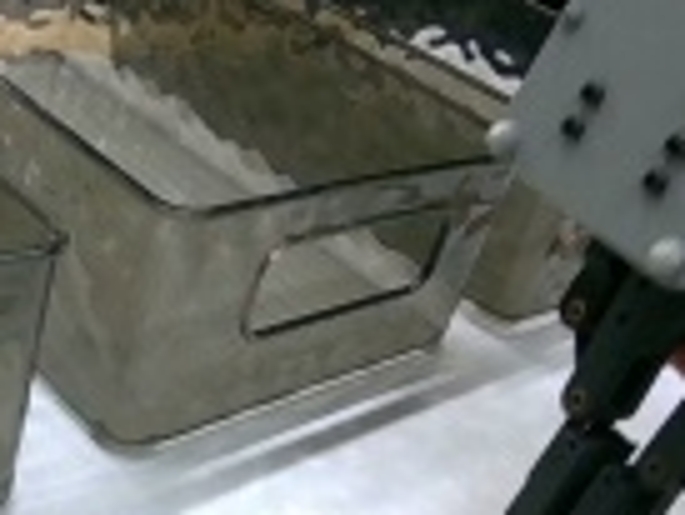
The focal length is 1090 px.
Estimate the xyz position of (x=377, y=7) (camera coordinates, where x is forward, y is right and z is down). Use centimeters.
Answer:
(61.4, 1.7, -13.6)

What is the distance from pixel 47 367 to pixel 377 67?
0.566 ft

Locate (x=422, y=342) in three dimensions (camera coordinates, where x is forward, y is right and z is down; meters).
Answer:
(0.376, 0.026, 0.030)

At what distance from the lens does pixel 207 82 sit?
47.7 centimetres

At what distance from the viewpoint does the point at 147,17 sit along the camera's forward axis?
1.647 ft

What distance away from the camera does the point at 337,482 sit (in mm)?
307

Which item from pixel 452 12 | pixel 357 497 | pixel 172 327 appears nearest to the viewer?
pixel 172 327

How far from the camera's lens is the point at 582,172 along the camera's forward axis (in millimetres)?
210

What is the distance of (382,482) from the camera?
0.31 metres

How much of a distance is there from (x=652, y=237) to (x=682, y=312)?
0.07 meters

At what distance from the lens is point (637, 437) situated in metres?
0.38

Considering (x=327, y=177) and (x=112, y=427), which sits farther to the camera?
(x=327, y=177)

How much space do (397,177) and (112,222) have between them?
0.09 metres

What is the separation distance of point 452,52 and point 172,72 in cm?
16.4

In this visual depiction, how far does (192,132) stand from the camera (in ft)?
1.58

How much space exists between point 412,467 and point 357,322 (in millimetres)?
47

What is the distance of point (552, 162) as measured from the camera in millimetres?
214

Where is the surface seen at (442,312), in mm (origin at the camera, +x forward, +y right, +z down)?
(373, 33, 19)

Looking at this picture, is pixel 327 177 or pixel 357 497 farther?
pixel 327 177

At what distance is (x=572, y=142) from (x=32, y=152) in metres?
0.14

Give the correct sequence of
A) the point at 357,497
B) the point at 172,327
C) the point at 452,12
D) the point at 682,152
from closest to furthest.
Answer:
1. the point at 682,152
2. the point at 172,327
3. the point at 357,497
4. the point at 452,12

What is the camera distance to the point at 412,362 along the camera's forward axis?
14.85 inches

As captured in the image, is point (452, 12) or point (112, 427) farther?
point (452, 12)
